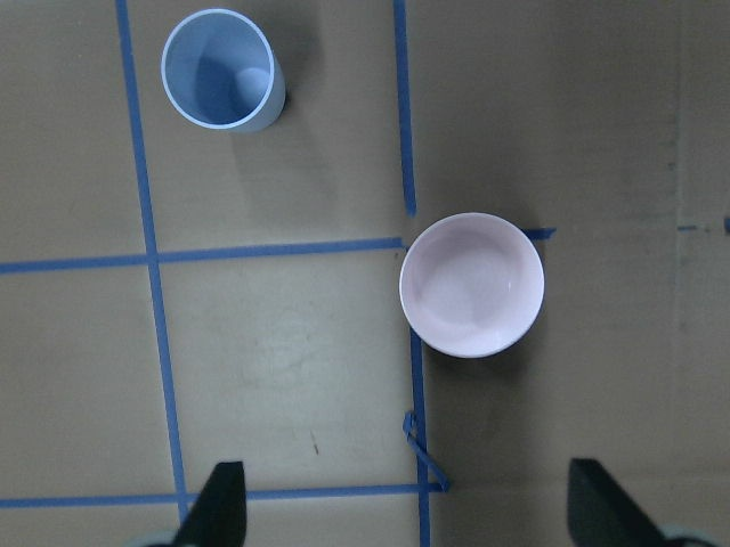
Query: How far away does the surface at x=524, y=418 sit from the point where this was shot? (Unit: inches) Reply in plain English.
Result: 19.7 inches.
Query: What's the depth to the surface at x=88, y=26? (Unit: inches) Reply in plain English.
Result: 18.0 inches from the camera.
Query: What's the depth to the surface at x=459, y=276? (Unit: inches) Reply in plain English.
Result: Maybe 18.8 inches.
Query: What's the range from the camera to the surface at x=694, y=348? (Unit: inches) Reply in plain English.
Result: The camera is 19.0 inches from the surface at x=694, y=348.
